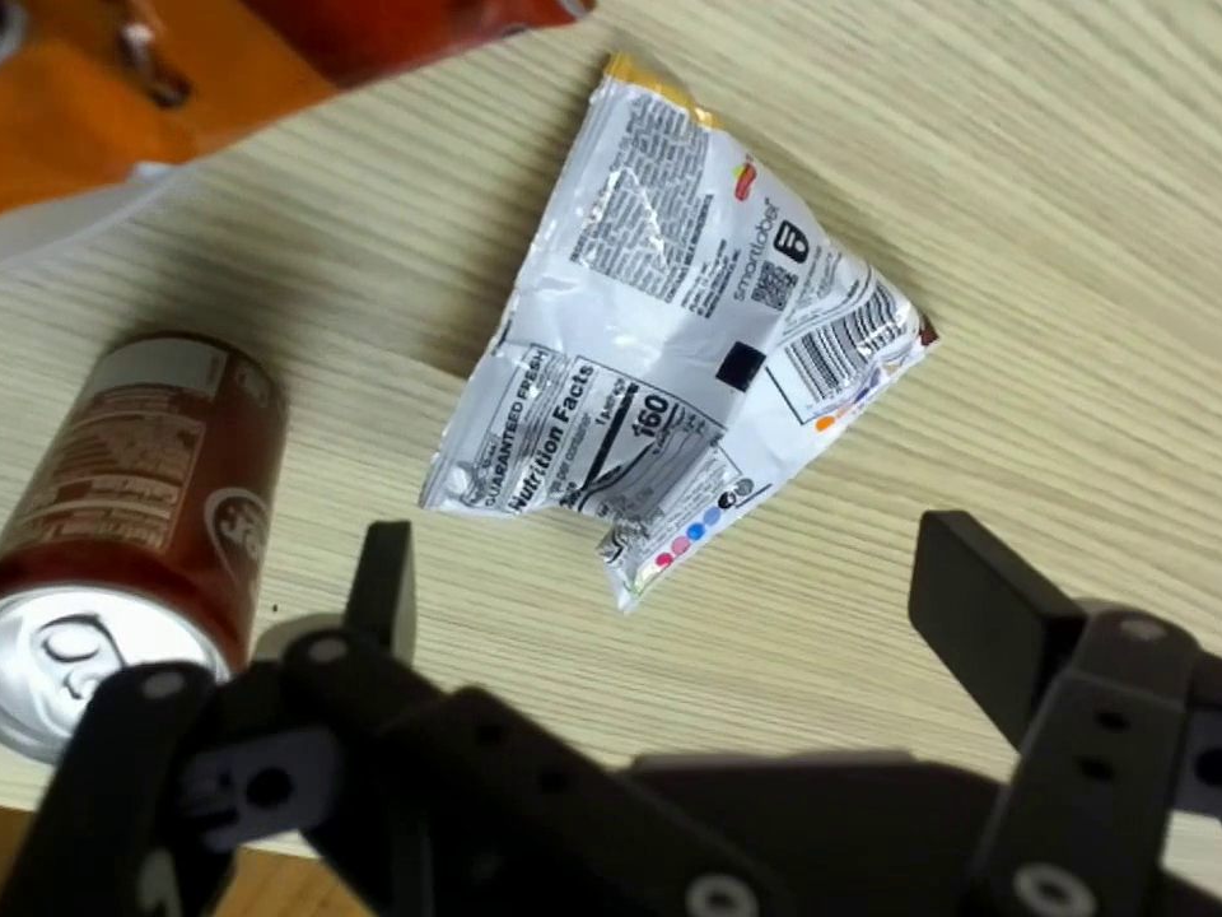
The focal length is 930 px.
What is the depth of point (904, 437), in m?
0.300
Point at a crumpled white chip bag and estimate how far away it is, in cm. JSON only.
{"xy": [685, 320], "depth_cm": 24.3}
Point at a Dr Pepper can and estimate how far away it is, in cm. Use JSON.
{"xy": [144, 473], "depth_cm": 19.9}
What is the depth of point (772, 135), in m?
0.241
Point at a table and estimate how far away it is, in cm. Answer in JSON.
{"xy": [1130, 191], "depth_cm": 25.8}
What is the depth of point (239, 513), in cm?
21.0
